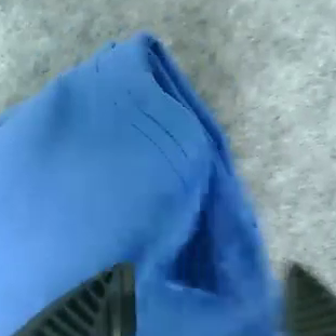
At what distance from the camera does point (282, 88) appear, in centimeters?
20 cm.
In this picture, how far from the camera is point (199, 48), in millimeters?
202 mm.
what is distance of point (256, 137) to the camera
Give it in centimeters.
20 cm.
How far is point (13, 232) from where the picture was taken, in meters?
0.18 m.
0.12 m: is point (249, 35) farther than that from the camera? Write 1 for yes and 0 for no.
1
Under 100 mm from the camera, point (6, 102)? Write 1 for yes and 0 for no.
0
